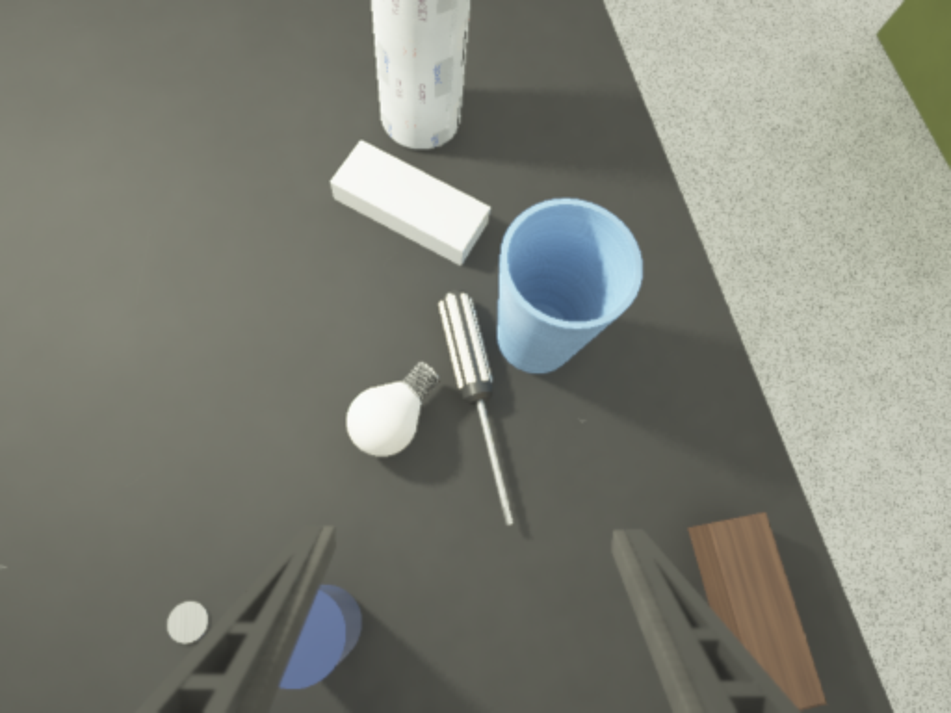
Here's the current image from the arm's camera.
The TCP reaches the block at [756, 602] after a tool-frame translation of 6 in right, 6 in down and 8 in forward.
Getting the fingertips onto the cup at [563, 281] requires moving 2 in right, 0 in up and 11 in forward.
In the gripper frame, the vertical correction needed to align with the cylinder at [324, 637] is 5 in down.
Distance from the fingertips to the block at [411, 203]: 13 in.
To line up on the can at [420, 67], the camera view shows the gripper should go up.
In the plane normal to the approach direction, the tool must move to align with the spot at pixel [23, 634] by 9 in left and 6 in down.
